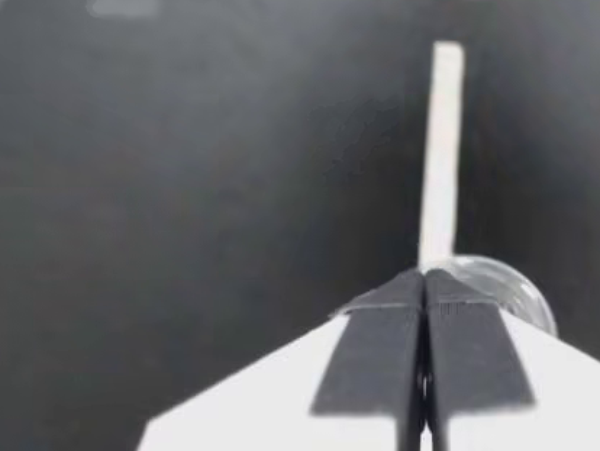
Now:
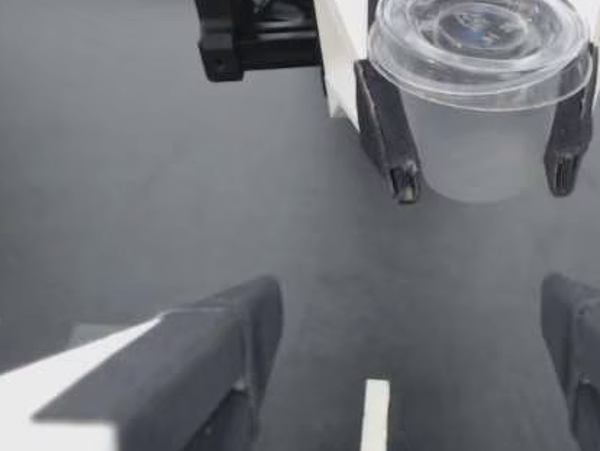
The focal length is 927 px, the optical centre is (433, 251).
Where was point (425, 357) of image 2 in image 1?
[502, 13]
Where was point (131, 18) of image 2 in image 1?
out of view
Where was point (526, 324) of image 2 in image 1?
out of view
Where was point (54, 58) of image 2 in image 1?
out of view
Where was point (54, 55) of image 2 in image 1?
out of view
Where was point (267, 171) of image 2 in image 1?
out of view
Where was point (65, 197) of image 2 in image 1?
out of view
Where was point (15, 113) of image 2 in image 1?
out of view
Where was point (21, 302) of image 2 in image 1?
out of view
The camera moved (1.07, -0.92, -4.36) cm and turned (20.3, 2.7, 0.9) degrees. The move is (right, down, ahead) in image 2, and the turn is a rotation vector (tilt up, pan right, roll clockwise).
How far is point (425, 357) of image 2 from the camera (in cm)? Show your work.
Same point in image 1: (502, 13)
Lens distortion: small
With the camera's turn undone = (502, 13) rotated by (-20.3, -2.7, -0.9) degrees = (455, 346)
Disparity in x = 455 - 425 = 30 px
Pixels from centre = 455 - 433 = 22 px
Depth = (focal length * move right - pixels from centre * move ahead) / disparity = (927 * 1.07 - 22 * (-4.36)) / 30 = (991.89 - (-95.92)) / 30 = 1087.81 / 30 = 36.3 cm
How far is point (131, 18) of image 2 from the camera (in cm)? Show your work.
Same point in image 1: out of view, so can't triangulate
Depth by eye ≈ 53.1 cm
